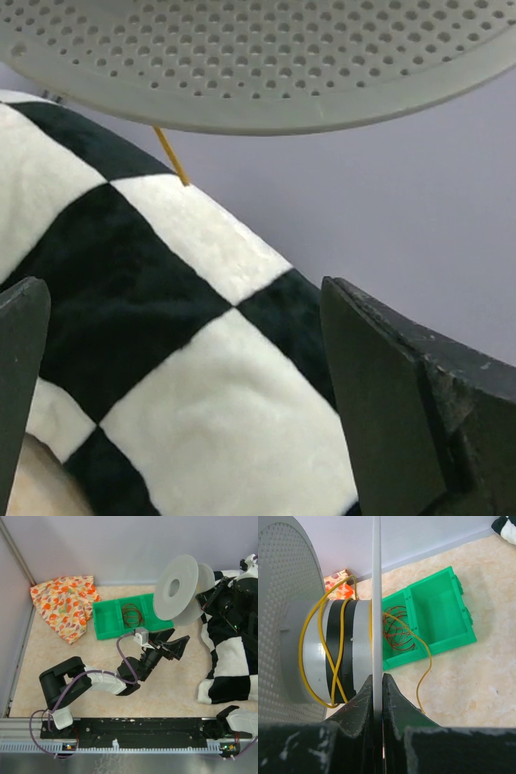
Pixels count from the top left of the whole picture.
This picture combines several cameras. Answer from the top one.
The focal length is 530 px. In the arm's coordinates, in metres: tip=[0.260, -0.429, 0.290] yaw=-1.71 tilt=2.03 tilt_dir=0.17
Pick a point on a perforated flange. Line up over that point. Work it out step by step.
Perforated flange: pixel (266, 20)
Spot straight below the gripper: (182, 293)
Offset right in the picture ≈ -0.021 m (measured in the arm's xy plane; from this camera angle, the point appears right of the landing spot)
Offset up in the picture ≈ -0.002 m
Picture right, in the arm's axes = (cos(yaw), sin(yaw)) = (cos(-1.71), sin(-1.71)) = (-0.139, -0.990)
Picture up, in the arm's axes = (-sin(yaw), cos(yaw)) = (0.990, -0.139)
Move = offset right * picture right + offset up * picture up = -0.021 * (-0.139, -0.990) + (-0.002) * (0.990, -0.139) = (0.001, 0.021) m
New position = tip + move = (0.260, -0.429) + (0.001, 0.021) = (0.261, -0.408) m
Distance to move = sqrt(0.001^2 + 0.021^2) = 0.021 m
Already lined up (within 0.02 m)? 0.021 >= 0.02, so no
